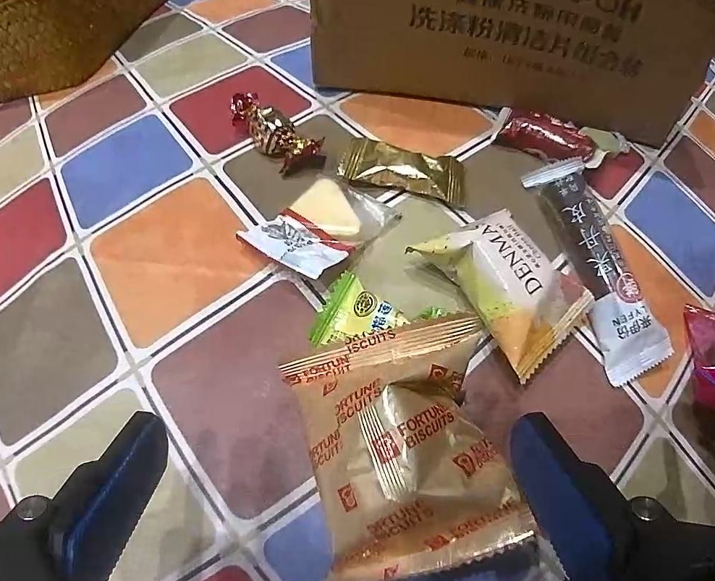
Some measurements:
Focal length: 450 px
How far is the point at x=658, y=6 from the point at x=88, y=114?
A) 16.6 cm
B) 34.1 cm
B) 34.1 cm
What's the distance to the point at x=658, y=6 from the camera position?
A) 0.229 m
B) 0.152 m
B) 0.152 m
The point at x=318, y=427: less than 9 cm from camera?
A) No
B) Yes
A) No
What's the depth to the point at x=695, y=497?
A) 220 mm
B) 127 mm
B) 127 mm
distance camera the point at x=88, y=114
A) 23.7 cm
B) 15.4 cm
A) 23.7 cm
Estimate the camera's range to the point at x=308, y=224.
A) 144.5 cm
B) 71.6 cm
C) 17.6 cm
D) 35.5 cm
C) 17.6 cm
